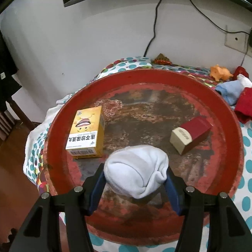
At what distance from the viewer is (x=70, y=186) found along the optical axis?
14.5 centimetres

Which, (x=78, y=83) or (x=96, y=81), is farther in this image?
(x=78, y=83)

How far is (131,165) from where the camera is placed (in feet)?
0.304

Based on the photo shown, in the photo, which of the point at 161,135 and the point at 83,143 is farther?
the point at 161,135

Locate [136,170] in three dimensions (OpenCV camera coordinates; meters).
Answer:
(0.008, 0.036, 0.091)

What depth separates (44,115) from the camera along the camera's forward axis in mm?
981

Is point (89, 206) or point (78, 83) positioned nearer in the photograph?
point (89, 206)

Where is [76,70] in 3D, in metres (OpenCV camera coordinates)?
(-0.254, -0.279, 0.519)

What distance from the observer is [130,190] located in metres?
0.085

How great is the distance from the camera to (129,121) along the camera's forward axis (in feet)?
0.696

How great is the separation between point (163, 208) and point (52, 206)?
119mm

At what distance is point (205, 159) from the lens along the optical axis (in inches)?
5.47

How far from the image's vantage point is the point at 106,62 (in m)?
0.449

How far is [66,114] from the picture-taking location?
0.221 metres

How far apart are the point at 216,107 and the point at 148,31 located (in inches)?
12.91

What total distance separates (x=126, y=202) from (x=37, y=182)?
0.173m

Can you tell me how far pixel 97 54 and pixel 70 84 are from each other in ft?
0.880
